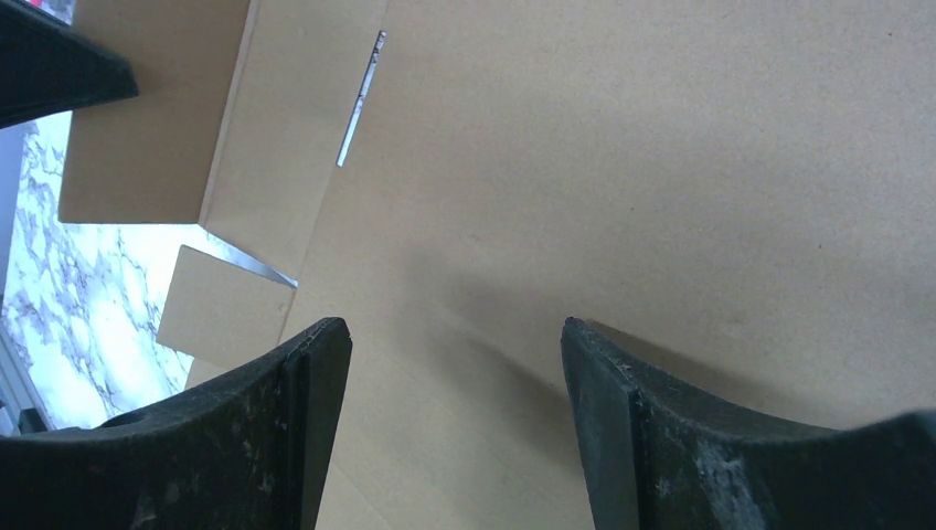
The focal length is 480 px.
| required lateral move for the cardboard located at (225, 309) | left |
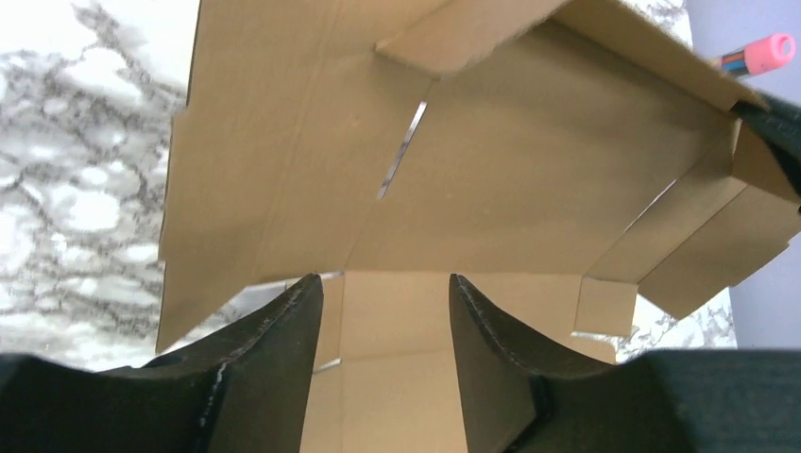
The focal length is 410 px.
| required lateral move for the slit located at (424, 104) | right |
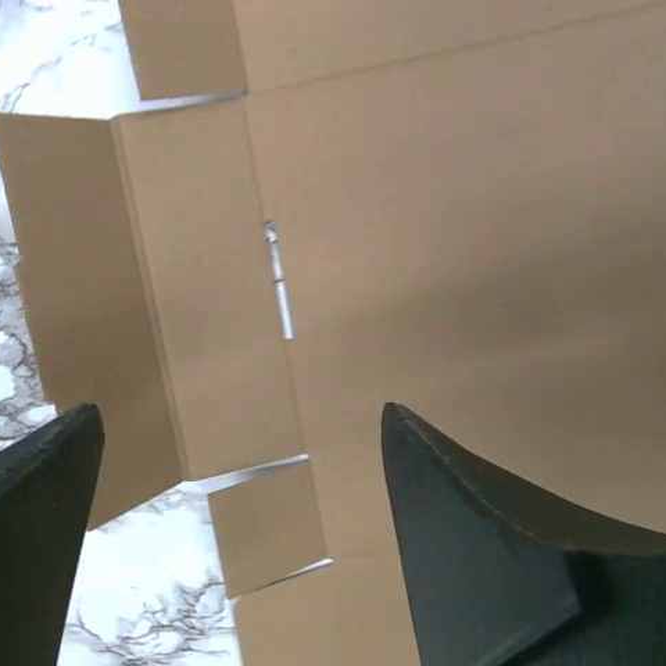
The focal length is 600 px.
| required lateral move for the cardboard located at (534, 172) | right |
